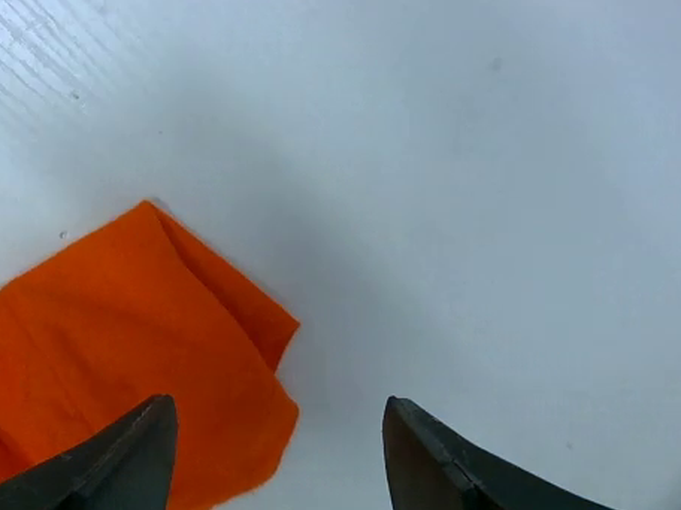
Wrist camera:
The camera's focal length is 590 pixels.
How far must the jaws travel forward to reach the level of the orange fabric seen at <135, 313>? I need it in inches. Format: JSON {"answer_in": 2.0}
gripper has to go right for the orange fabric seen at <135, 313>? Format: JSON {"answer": false}
